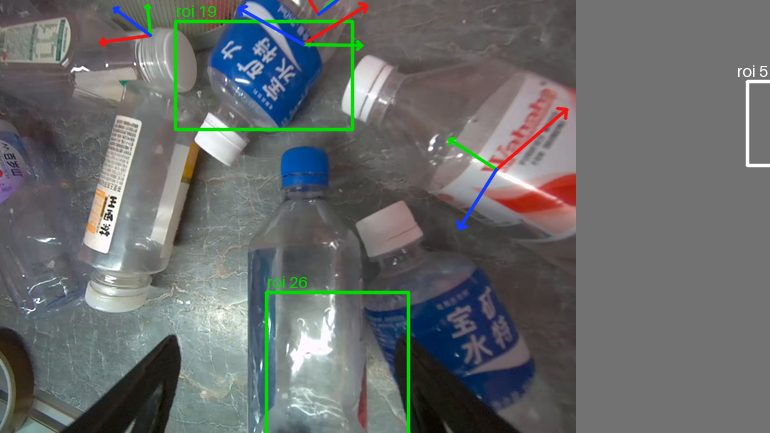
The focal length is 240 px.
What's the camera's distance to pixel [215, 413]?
Close to 19.5cm.
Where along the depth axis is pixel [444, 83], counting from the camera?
I'd say 12.0cm.
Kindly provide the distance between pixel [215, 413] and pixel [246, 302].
It's about 8.7cm.
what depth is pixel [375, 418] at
That's 16.9cm.
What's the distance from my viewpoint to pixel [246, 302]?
I'd say 19.3cm.
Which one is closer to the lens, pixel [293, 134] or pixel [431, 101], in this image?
Pixel [431, 101] is in front.
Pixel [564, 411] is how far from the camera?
14.7cm.
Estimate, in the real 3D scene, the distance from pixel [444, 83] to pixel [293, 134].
It comes to 10.2cm.
